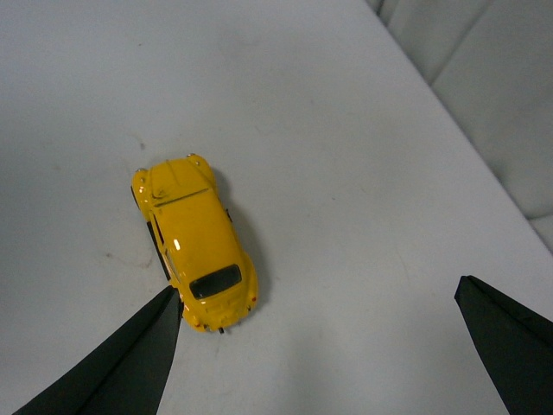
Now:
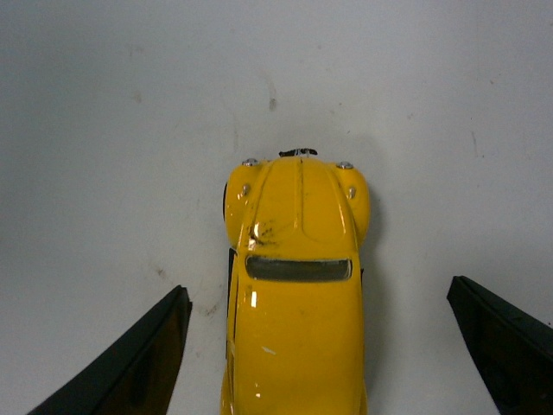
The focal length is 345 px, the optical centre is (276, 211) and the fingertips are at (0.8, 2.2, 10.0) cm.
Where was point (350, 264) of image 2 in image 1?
[209, 189]
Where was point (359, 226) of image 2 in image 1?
[208, 177]
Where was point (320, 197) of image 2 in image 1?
[182, 167]
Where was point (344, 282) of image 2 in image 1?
[205, 193]
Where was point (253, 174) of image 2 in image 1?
[144, 173]
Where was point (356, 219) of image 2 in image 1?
[205, 174]
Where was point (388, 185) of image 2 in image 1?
[223, 164]
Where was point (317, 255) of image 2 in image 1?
[190, 192]
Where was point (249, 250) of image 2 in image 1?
[156, 201]
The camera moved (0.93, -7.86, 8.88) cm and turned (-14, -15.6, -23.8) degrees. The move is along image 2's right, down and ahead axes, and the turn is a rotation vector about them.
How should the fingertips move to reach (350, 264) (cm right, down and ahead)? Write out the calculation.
In image 1: (209, 189)
Lens distortion: small
With the camera's turn undone = (209, 189) rotated by (14, 15.6, 23.8) degrees = (334, 97)
Disparity in y = 97 - 264 = -167 px
Pixels from centre = 97 - 211 = -114 px
Depth = (focal length * move down - pixels from centre * move ahead) / disparity = (345 * (-7.86) - (-114) * 8.88) / (-167) = (-2711.7 - (-1012.32)) / (-167) = -1699.38 / (-167) = 10.2 cm
Right of the camera = (x - centre x) * depth / focal length = (350 - 276) * 10.2 / 345 = 2.2 cm
Down from the camera = (y - centre y) * depth / focal length = (264 - 211) * 10.2 / 345 = 1.6 cm
From the fingertips = (right, down, depth) - fingertips = (2.2, 1.6, 10.2) - (0.8, 2.2, 10.0) = (1.4, -0.6, 0.2) cm
Would closing now pinch that exact spot? yes
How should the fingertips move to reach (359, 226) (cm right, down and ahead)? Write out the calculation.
In image 1: (208, 177)
Lens distortion: small
With the camera's turn undone = (208, 177) rotated by (14, 15.6, 23.8) degrees = (338, 84)
Disparity in y = 84 - 226 = -142 px
Pixels from centre = 84 - 211 = -127 px
Depth = (focal length * move down - pixels from centre * move ahead) / disparity = (345 * (-7.86) - (-127) * 8.88) / (-142) = (-2711.7 - (-1127.76)) / (-142) = -1583.94 / (-142) = 11.2 cm
Right of the camera = (x - centre x) * depth / focal length = (359 - 276) * 11.2 / 345 = 2.7 cm
Down from the camera = (y - centre y) * depth / focal length = (226 - 211) * 11.2 / 345 = 0.5 cm
From the fingertips = (right, down, depth) - fingertips = (2.7, 0.5, 11.2) - (0.8, 2.2, 10.0) = (1.9, -1.7, 1.2) cm
Would closing now pinch that exact spot? no
